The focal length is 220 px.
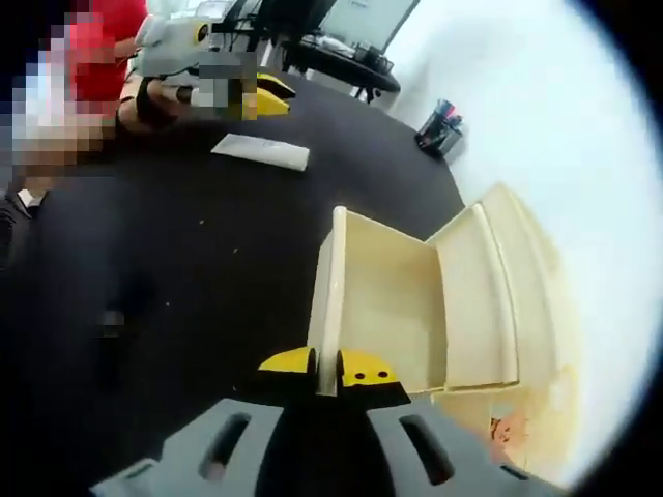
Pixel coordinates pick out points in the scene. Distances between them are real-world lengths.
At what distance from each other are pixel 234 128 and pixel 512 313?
34.6cm

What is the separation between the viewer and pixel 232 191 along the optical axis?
7.92 inches

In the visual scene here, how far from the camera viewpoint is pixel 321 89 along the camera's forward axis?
1.410ft

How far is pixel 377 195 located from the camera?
11.27 inches

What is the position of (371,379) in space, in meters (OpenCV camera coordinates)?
(0.017, 0.054, 0.077)

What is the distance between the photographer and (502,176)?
0.305 m

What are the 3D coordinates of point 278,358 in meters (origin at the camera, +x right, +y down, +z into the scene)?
(-0.023, 0.051, 0.090)

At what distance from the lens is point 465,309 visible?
12.7 cm

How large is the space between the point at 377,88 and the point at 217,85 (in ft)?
3.777

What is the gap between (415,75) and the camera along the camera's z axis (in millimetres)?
779

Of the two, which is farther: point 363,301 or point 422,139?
point 422,139

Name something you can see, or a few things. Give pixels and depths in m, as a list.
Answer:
- drawer (388, 300): 0.172 m
- pen holder (441, 126): 0.411 m

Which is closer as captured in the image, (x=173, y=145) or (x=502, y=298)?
(x=502, y=298)

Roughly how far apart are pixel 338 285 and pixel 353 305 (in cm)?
4.4

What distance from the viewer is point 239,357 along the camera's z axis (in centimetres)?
13.6

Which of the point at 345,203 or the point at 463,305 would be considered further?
the point at 345,203

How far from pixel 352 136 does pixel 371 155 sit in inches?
2.10

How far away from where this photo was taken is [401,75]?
38.03 inches
